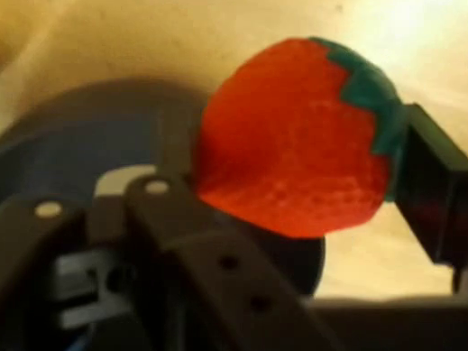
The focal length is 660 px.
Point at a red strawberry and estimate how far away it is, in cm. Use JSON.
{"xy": [303, 120], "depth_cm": 14.3}
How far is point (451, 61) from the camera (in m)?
0.300
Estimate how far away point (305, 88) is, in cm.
14.5
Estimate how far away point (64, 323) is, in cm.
11.4
